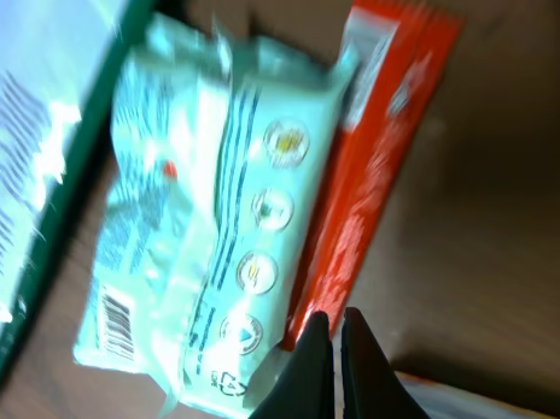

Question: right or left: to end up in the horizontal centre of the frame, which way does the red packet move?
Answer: Left

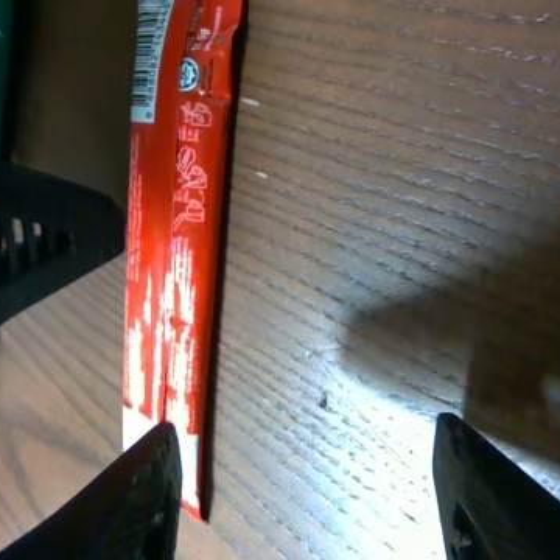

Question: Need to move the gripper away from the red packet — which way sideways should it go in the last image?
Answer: Right

